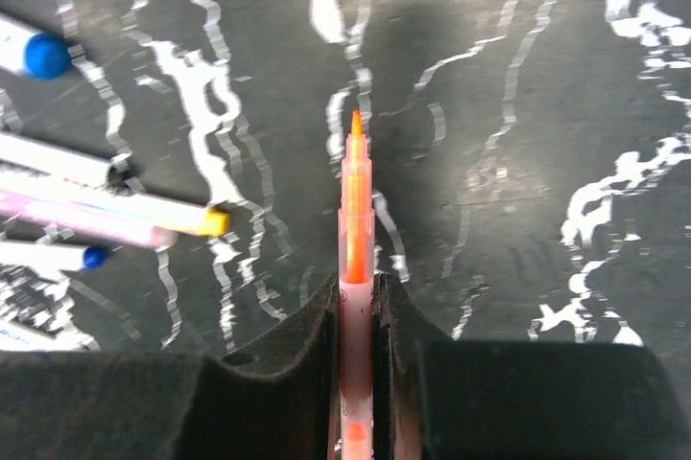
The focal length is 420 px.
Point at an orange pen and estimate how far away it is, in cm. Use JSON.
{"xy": [356, 213], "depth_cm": 12.5}
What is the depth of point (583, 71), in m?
0.14
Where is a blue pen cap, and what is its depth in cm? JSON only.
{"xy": [48, 59], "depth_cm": 14.4}
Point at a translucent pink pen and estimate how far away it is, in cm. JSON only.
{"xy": [132, 232], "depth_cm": 17.0}
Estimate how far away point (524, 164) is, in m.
0.16
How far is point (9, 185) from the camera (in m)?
0.17
